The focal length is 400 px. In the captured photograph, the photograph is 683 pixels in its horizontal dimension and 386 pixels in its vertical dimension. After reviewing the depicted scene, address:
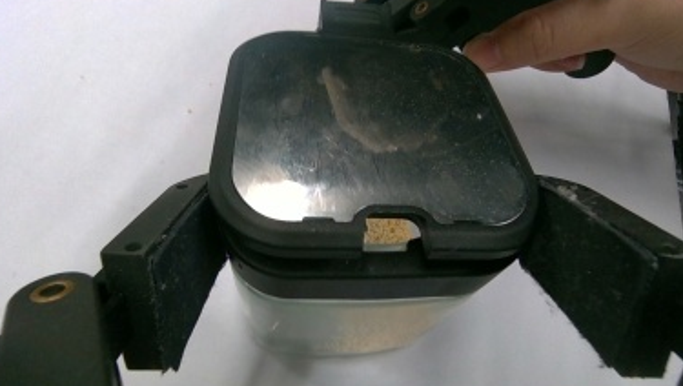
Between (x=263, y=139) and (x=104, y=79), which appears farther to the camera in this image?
(x=104, y=79)

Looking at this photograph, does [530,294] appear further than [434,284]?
Yes

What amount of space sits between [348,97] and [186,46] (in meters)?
0.185

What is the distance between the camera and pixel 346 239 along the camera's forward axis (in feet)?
0.239

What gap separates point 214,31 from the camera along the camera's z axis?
0.245 m

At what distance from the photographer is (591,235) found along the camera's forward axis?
3.07 inches

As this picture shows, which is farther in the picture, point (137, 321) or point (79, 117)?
point (79, 117)

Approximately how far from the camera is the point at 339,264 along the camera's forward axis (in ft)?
0.256

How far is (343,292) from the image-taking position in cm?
8.3

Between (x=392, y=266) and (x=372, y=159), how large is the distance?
0.022 metres

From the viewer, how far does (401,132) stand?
87mm

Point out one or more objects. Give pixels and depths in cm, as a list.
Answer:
- black lid (366, 128): 8.7 cm

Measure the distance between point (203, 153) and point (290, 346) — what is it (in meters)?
0.105

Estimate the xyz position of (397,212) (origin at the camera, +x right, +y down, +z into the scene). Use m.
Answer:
(0.011, 0.004, 0.076)

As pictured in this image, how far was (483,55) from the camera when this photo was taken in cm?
16.6

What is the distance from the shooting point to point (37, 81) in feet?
0.675

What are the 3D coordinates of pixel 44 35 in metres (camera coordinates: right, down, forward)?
(-0.173, -0.092, 0.225)

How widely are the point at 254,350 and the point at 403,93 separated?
0.361 ft
